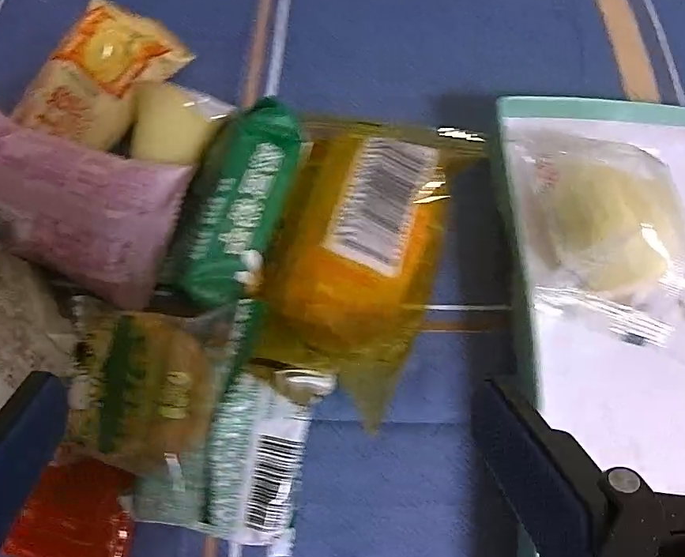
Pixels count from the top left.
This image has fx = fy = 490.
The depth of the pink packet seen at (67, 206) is 148 millimetres.
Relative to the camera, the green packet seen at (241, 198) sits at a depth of 154 millimetres.
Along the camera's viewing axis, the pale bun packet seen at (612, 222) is 156 millimetres out.
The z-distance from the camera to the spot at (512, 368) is 183 millimetres.
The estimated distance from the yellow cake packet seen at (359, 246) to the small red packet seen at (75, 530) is 150 millimetres.
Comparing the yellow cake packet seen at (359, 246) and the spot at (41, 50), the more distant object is the spot at (41, 50).
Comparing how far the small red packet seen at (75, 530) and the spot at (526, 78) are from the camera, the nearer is the small red packet seen at (75, 530).
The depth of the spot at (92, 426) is 130 millimetres.
